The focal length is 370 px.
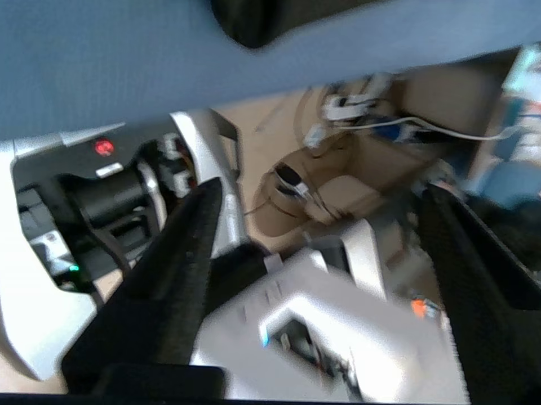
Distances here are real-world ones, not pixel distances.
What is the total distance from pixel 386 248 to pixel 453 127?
96.1 cm

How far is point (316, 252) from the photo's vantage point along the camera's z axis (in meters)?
0.416

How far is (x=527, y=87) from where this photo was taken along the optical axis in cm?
110.6

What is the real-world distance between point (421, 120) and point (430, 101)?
0.281ft

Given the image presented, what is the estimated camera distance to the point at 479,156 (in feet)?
3.961

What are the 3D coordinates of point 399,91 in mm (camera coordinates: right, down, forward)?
(491, -421, 1369)

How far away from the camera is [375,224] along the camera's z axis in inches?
18.15

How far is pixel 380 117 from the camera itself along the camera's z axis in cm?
146.3

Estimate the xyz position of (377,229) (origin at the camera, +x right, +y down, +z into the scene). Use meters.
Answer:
(0.139, 0.034, 0.464)

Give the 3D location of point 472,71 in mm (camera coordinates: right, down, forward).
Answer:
(644, -419, 1127)

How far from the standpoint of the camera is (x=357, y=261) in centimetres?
44.0

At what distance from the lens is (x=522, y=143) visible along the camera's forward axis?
125.5 centimetres

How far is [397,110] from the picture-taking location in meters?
1.409

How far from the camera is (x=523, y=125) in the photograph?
1.217 m

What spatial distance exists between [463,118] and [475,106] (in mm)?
58
